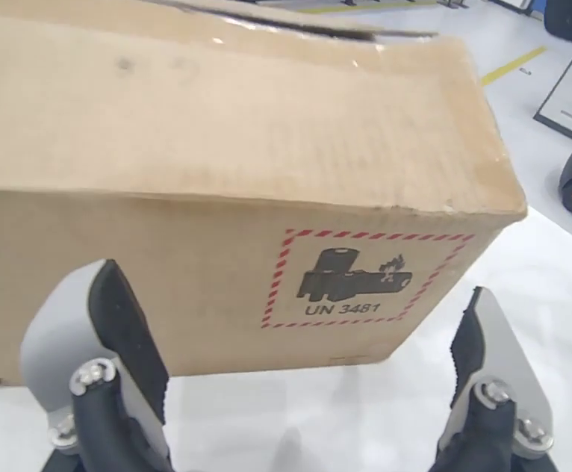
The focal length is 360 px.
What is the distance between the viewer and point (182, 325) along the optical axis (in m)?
0.19

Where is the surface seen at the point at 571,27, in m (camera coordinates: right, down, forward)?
(0.191, -0.141, 0.234)

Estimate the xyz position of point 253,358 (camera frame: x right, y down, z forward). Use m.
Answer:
(-0.022, 0.083, 0.236)

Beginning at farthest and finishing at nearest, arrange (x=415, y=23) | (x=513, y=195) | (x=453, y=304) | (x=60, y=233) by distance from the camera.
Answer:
1. (x=415, y=23)
2. (x=453, y=304)
3. (x=513, y=195)
4. (x=60, y=233)

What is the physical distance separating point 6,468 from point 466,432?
240 millimetres

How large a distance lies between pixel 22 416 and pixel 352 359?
218 mm

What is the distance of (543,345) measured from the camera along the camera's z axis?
1.039ft

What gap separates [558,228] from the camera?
0.45 meters

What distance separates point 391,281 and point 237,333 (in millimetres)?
94

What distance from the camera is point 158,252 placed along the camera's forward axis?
15.0 cm

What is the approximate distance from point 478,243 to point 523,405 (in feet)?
0.35

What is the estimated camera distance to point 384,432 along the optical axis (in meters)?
0.24

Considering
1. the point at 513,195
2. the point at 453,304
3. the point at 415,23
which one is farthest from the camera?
the point at 415,23

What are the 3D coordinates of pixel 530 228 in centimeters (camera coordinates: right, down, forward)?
(31.0, -1.1, 44.3)

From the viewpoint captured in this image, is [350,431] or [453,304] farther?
[453,304]

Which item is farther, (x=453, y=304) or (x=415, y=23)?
(x=415, y=23)

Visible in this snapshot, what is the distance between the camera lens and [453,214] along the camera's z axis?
156 millimetres

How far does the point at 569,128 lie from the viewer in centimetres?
243.8

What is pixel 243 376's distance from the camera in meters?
0.25

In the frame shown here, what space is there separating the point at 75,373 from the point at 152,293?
0.309 feet

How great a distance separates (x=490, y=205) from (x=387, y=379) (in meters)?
0.16

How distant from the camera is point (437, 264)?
18.2 cm

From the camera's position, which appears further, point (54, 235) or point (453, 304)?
point (453, 304)
